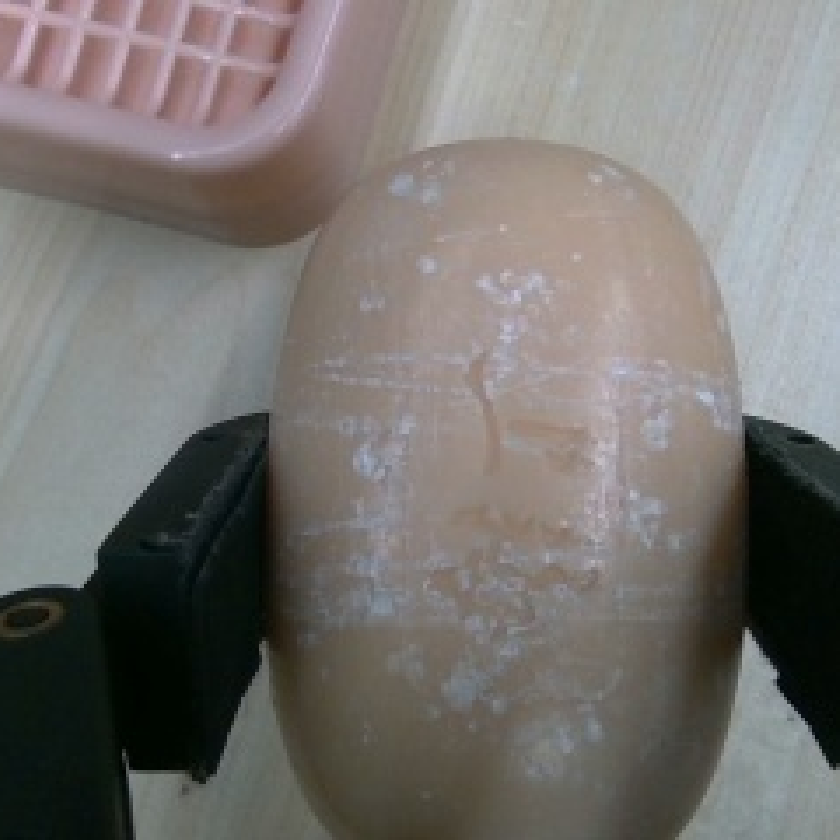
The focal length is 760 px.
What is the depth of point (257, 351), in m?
0.147
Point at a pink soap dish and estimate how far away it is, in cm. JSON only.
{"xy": [176, 113], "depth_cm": 13.0}
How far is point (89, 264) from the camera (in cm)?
14.9
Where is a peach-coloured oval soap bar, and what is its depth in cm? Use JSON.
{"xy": [509, 446], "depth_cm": 7.5}
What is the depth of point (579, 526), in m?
0.074
